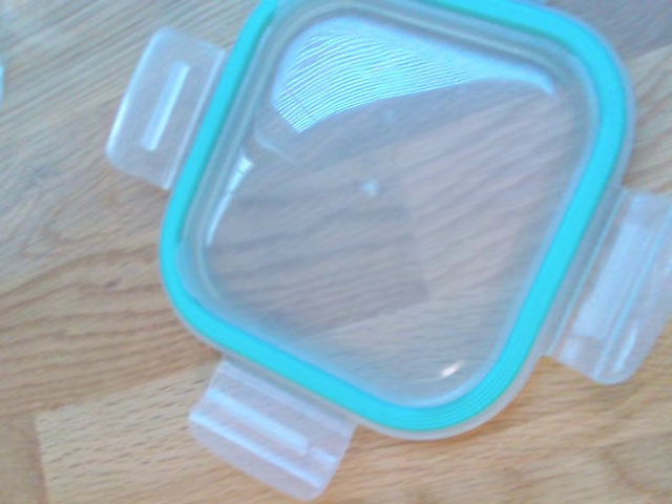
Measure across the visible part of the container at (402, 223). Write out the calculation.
Real size ≈ 15.2 cm
Edges: (165, 285), (631, 142)
Size in pixels = √((631 - 165)² + (285 - 142)²) = 487 px
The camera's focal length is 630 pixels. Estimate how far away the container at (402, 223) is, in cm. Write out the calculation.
Distance = focal length · real size / size in pixels = 630 · 15.2 / 487 = 19.7 cm
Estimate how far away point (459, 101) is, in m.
0.194
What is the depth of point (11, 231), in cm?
23.9
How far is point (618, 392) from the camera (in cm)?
17.6
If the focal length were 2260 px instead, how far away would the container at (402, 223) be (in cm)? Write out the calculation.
Distance = focal length · real size / size in pixels = 2260 · 15.2 / 487 = 70.5 cm
